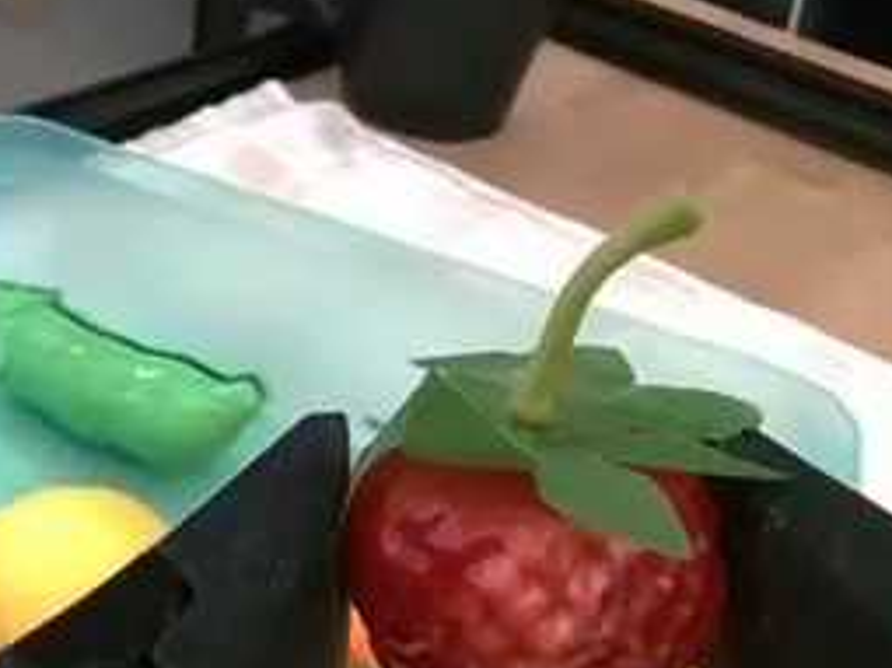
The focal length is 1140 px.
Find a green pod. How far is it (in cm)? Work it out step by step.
Location: (110, 365)
Opposite edges: (80, 438), (123, 338)
Size in pixels = √((123 - 80)² + (438 - 338)²) = 109 px
Real size ≈ 2.9 cm
Depth = focal length · real size / size in pixels = 1140 · 2.9 / 109 = 30.3 cm
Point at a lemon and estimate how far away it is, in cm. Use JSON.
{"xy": [47, 564], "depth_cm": 23.1}
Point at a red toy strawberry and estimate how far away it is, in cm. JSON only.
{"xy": [508, 610], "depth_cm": 8.3}
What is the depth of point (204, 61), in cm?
52.5
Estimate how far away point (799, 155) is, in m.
0.594
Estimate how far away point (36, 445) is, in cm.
31.1
